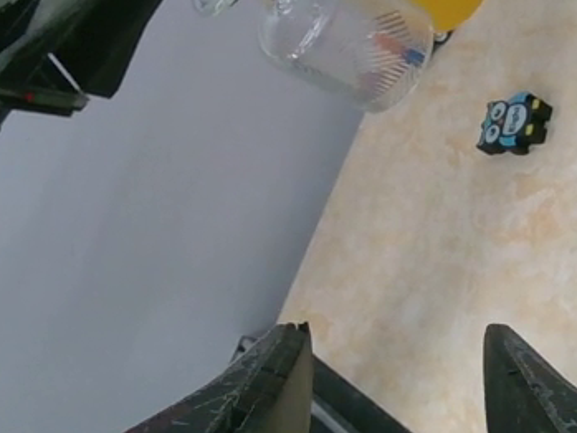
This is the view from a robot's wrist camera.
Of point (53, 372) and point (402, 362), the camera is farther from point (53, 372).
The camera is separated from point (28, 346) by 0.858 m.
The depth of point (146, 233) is 0.883 m.
